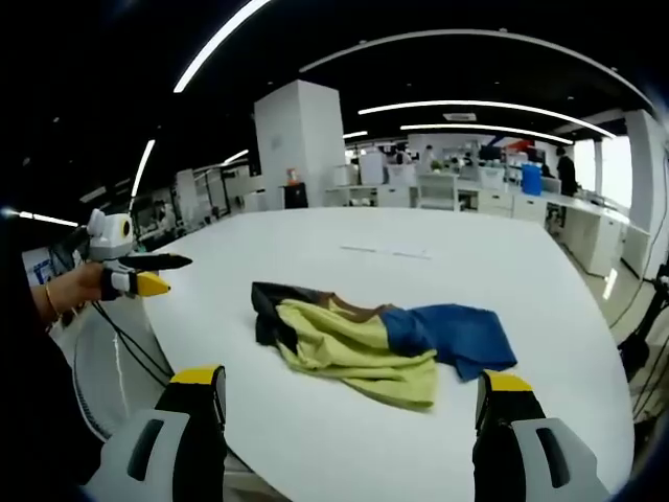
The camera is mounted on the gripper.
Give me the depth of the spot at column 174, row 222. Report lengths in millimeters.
4097 millimeters
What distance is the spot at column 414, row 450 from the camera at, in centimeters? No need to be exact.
16 centimeters
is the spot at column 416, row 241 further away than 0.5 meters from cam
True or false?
true
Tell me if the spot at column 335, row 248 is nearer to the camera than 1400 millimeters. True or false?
true
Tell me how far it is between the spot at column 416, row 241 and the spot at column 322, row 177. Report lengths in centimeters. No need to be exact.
288 centimeters
